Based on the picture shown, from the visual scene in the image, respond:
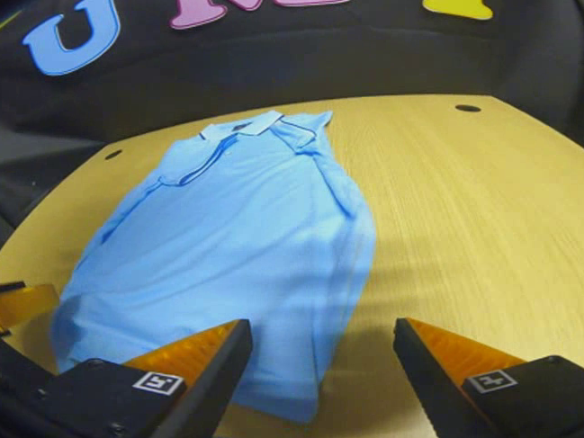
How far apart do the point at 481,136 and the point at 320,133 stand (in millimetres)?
288

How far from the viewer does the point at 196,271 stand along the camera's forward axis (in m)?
0.24

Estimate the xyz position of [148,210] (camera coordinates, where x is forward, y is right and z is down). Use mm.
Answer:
(353, -210, -16)

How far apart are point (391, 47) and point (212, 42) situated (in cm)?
41.3

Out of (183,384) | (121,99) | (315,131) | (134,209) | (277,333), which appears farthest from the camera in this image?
(121,99)

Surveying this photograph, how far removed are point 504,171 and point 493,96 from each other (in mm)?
511

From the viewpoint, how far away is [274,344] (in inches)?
6.81

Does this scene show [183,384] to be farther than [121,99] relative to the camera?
No

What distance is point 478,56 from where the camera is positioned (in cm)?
41.8

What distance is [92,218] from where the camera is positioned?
15.23 inches

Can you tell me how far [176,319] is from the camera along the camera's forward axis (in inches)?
7.95

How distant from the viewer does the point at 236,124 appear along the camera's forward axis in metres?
0.57

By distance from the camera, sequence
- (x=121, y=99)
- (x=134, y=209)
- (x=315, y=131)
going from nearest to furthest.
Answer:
1. (x=134, y=209)
2. (x=315, y=131)
3. (x=121, y=99)

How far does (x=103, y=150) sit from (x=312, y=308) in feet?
3.03

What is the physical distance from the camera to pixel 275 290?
213 mm

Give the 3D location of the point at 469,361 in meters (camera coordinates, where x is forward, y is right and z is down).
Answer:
(0.078, 0.072, 0.067)

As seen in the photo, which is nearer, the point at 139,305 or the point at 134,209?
the point at 139,305

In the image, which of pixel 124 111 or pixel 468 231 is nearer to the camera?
pixel 468 231

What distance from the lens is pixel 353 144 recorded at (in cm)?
40.1

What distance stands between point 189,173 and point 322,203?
25.0 cm

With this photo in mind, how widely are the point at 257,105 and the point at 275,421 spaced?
73.5cm

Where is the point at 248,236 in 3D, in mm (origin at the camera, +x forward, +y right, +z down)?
(270, -43, 20)

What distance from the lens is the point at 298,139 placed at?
0.44 meters
